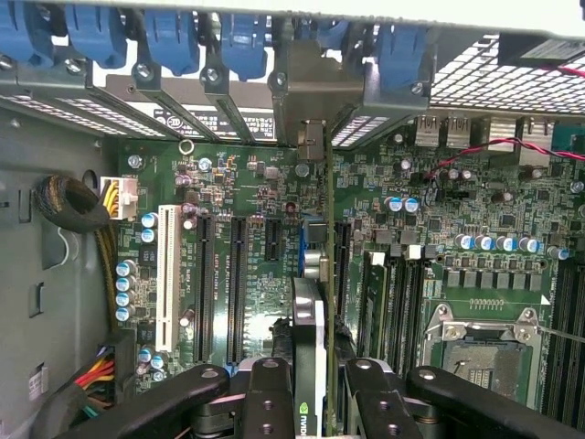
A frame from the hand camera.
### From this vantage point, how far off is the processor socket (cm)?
22.6 cm

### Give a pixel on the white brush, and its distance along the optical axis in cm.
No white brush in view

